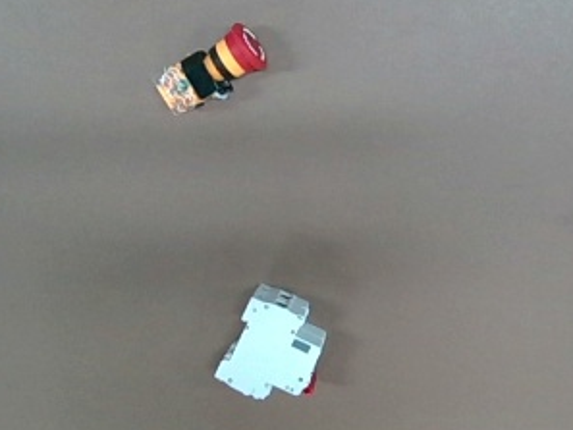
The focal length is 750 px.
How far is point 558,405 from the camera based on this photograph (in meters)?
0.587

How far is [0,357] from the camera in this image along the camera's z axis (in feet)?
2.182

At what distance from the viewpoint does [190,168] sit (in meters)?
0.599

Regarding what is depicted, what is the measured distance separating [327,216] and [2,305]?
0.906 feet

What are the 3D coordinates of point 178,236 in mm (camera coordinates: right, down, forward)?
(-83, 16, 614)

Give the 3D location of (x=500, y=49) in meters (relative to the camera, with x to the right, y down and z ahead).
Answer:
(0.159, -0.124, 0.534)

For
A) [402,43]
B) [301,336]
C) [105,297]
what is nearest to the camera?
[402,43]

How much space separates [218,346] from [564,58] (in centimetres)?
35.5

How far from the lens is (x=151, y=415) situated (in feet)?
2.141

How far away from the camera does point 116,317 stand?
638 millimetres

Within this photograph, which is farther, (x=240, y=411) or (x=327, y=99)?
(x=240, y=411)

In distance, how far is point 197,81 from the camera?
0.551 meters

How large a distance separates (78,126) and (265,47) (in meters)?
0.160

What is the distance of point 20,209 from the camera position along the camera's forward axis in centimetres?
63.3

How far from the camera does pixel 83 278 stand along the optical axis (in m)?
0.636

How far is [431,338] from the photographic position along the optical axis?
0.594 meters

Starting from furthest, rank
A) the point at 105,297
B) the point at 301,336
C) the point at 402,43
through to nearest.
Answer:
the point at 105,297 > the point at 301,336 > the point at 402,43

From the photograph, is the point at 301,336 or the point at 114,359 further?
the point at 114,359

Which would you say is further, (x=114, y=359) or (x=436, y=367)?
(x=114, y=359)

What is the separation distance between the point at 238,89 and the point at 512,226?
23.5 centimetres

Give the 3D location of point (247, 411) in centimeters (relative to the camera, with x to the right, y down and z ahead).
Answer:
(-2.9, 16.1, 63.7)

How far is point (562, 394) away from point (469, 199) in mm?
179

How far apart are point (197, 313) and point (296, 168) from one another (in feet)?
0.473
